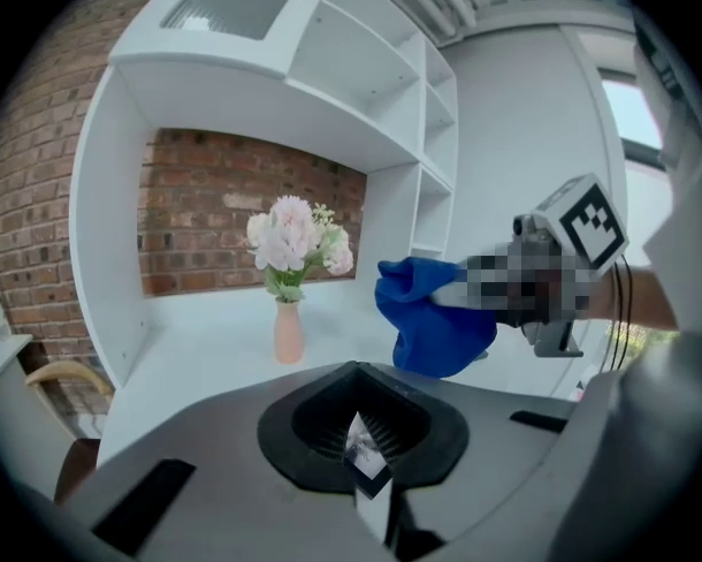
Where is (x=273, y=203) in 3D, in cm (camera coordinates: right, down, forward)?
(-24.8, -24.8, 50.0)

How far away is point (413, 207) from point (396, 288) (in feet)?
1.293

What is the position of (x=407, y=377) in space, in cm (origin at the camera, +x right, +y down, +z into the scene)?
(3.2, 5.4, 8.7)

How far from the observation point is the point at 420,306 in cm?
16.6

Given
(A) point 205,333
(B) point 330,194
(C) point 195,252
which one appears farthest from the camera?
(B) point 330,194

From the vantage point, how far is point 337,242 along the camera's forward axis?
222 mm

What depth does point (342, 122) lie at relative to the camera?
296 millimetres

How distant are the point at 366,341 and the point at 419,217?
58.4 centimetres

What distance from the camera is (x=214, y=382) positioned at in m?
0.227

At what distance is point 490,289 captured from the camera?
122mm

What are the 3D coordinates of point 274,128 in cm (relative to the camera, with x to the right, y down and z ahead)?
(-18.4, -36.7, 31.6)

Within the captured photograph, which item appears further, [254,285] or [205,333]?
[254,285]

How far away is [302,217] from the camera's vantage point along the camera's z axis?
210mm

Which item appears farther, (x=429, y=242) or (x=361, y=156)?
(x=429, y=242)

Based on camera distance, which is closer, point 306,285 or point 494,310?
point 494,310

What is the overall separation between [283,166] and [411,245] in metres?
0.477

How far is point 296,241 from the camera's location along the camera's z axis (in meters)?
0.187

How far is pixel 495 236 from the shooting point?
0.757 m

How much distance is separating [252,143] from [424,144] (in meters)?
0.695

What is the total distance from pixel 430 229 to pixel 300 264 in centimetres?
65.7

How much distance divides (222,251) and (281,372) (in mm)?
395

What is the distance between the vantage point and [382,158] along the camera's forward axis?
1.486 feet

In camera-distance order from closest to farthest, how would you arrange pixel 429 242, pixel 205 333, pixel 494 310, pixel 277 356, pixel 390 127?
1. pixel 494 310
2. pixel 277 356
3. pixel 205 333
4. pixel 390 127
5. pixel 429 242
